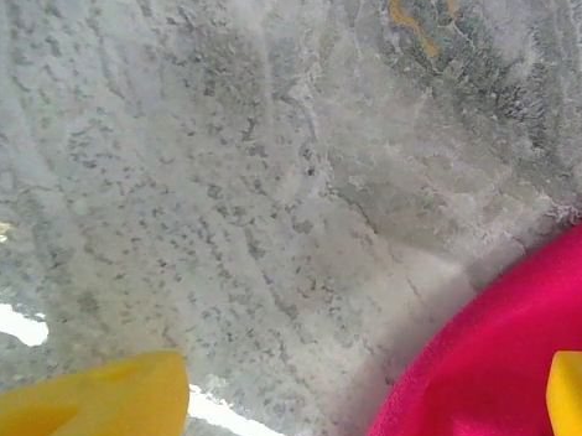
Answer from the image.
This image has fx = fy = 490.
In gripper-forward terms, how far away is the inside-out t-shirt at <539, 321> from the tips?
21mm
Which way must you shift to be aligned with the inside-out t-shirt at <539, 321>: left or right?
Right
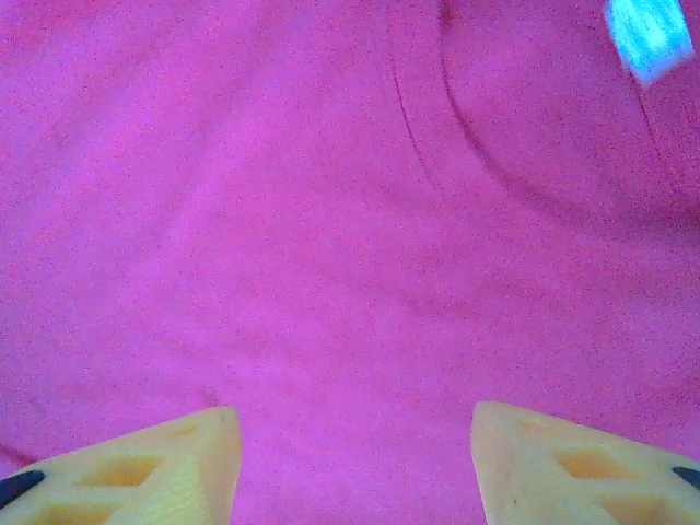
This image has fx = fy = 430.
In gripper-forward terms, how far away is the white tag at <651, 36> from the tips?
89mm
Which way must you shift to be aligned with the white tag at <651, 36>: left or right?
Right
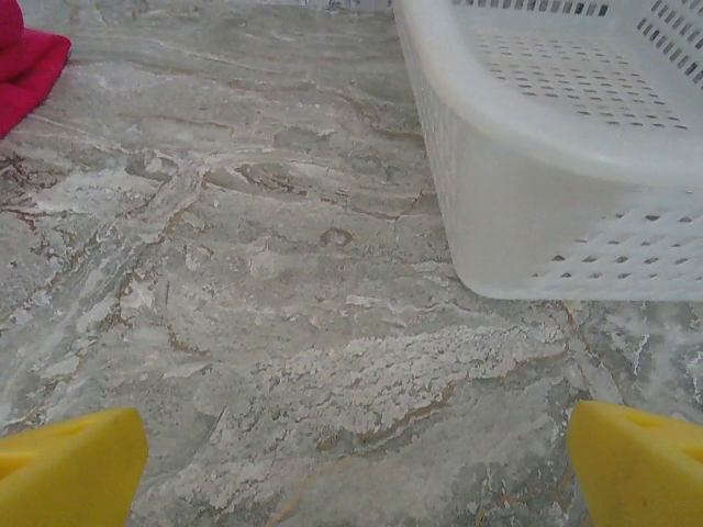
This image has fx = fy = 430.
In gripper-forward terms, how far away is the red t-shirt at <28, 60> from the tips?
208mm
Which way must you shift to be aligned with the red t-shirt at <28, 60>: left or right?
Left
